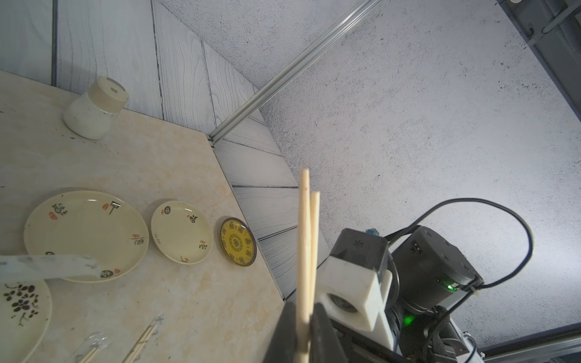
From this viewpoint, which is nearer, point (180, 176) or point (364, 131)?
point (180, 176)

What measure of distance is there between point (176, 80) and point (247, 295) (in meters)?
0.58

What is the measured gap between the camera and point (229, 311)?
49.5 cm

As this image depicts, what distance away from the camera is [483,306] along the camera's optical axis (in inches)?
23.00

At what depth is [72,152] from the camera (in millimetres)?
368

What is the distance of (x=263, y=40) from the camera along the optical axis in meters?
0.57

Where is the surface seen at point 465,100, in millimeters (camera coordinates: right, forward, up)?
(472, 573, 245)

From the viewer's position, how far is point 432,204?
60.9cm

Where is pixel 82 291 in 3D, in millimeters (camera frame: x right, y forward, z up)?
(-315, 295, -134)

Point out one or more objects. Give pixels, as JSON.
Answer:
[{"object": "thin black cable", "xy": [471, 200]}]

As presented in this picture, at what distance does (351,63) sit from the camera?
0.66 m

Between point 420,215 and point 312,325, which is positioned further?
point 420,215

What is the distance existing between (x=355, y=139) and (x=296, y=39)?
34.2cm

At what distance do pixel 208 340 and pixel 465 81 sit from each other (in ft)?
2.92

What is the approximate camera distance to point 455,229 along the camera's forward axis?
0.59 metres

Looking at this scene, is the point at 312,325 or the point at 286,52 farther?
the point at 286,52

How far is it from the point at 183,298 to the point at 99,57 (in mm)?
486

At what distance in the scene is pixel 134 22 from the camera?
0.39m
